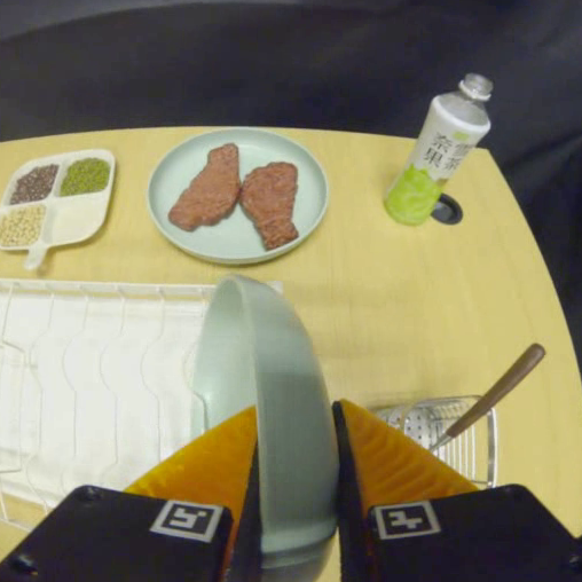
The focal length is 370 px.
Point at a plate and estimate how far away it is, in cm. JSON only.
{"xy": [226, 243], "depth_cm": 39.1}
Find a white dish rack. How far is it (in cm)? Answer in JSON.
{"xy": [42, 403], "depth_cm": 26.0}
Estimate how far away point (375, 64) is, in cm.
53.0
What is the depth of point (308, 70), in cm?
53.5
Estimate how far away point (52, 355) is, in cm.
28.9
